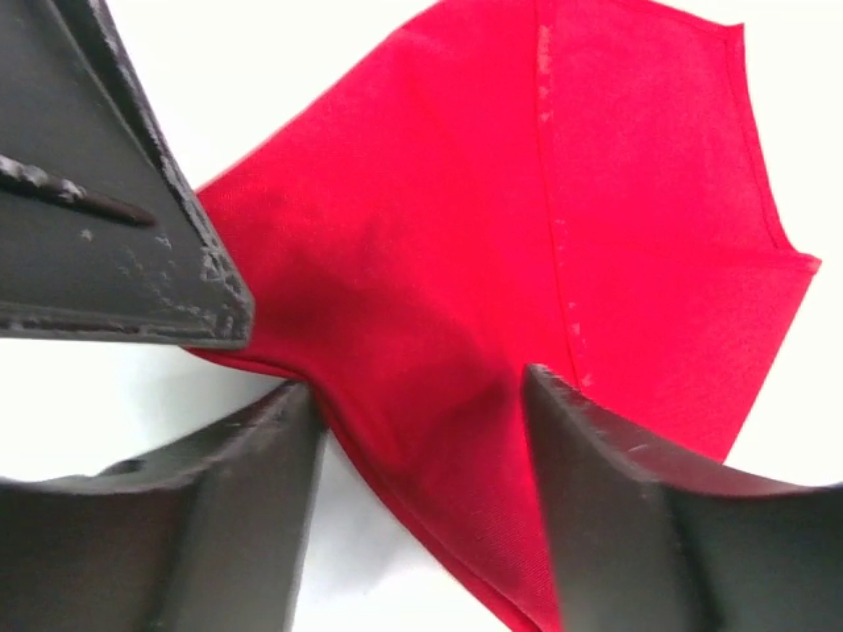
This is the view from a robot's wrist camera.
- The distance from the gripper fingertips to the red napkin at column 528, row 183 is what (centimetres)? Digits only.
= 9.1
